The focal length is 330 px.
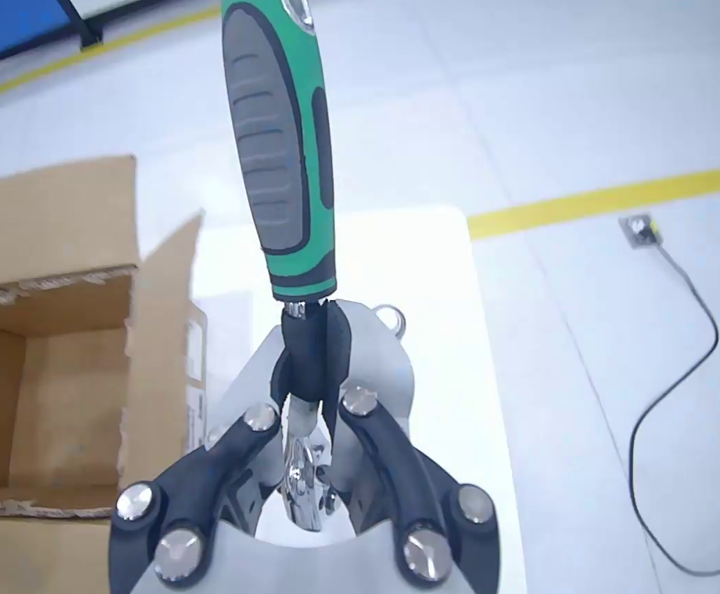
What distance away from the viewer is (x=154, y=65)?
5.021 ft

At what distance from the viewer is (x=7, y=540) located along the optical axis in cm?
21.5

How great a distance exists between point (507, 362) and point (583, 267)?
16.13 inches

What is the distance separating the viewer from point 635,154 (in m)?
1.302

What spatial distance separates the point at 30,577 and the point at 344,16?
2.132m

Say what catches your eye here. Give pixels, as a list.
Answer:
- green-handled ratchet (277,126)

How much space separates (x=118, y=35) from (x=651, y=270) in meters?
2.637

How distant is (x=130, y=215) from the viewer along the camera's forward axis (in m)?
0.307

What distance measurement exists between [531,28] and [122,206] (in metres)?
1.989

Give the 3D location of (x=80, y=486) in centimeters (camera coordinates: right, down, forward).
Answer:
(-34.8, 23.7, 35.7)

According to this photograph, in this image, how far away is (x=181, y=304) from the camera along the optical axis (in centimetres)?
23.7

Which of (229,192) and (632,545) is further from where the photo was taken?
(229,192)

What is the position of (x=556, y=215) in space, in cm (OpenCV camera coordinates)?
(64.8, -26.2, 118.6)

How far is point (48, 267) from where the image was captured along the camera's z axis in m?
0.300

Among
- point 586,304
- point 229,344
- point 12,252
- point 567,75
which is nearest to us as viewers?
point 12,252

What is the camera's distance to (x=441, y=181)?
1.257 meters

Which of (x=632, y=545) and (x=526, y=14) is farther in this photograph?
(x=526, y=14)

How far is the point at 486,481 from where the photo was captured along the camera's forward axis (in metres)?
0.392
